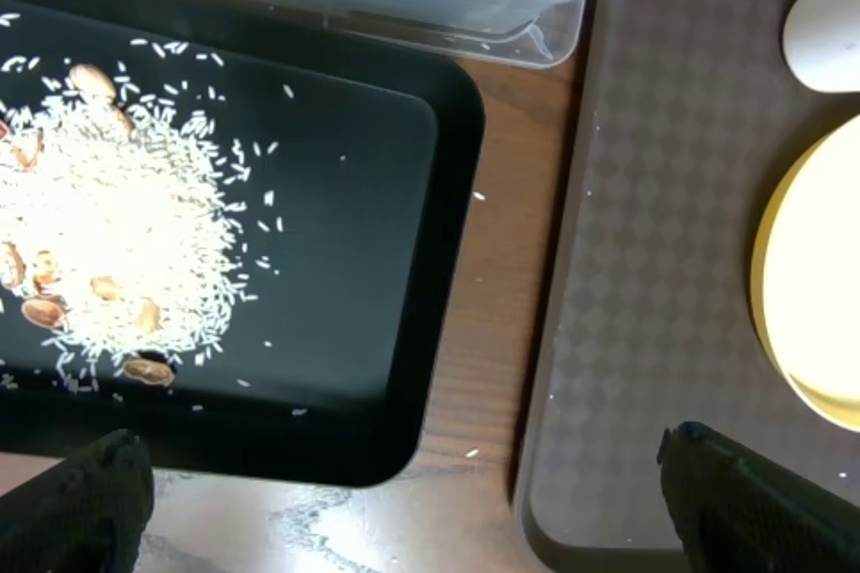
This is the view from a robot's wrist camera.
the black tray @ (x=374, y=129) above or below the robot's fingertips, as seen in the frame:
above
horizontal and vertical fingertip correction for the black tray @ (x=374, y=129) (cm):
left by 1.3; up by 0.5
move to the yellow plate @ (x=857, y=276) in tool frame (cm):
right by 26.2; down by 8.4; forward by 22.0
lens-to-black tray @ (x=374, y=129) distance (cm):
27.4
